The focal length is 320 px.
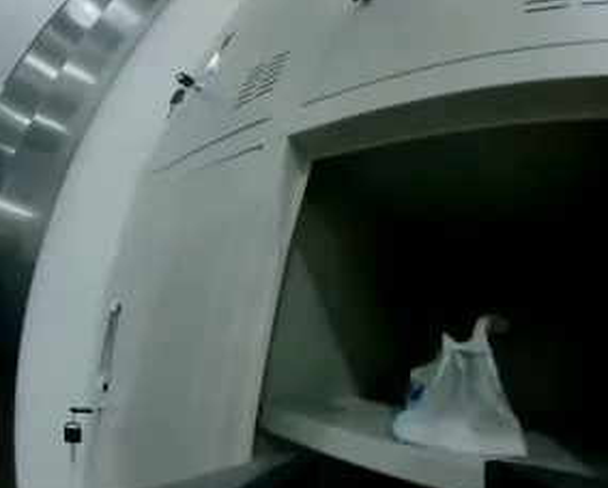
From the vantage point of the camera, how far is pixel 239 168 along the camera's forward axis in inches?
11.54

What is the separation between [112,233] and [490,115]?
0.509 meters

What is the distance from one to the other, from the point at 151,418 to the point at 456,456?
255 millimetres

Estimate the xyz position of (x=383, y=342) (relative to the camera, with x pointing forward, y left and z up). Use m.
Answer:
(0.404, -0.100, -0.129)

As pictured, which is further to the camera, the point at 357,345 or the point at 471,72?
the point at 357,345

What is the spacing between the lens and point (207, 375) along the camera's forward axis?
0.737 ft

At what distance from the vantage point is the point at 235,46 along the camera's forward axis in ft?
1.544

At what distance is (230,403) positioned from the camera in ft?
0.678

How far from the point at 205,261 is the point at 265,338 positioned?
8.8cm

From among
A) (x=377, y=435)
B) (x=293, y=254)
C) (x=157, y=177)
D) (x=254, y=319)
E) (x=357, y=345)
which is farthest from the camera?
(x=157, y=177)

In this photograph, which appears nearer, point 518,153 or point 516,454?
point 516,454

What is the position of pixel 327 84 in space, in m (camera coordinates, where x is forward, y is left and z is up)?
(0.259, -0.014, 0.127)

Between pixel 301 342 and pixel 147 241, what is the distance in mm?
220

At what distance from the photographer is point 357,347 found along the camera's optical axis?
364mm

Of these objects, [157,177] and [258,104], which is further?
[157,177]

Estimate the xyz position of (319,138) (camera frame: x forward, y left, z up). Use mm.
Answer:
(248, -9, 79)

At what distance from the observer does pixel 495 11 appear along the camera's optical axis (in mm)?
179

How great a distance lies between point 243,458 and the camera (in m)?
0.200

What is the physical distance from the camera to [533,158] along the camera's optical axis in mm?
188

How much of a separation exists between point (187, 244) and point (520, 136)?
0.282 m

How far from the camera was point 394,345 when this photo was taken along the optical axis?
1.391 feet

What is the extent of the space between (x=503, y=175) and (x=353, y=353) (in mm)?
249

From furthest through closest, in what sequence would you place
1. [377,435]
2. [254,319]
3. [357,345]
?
[357,345] → [254,319] → [377,435]
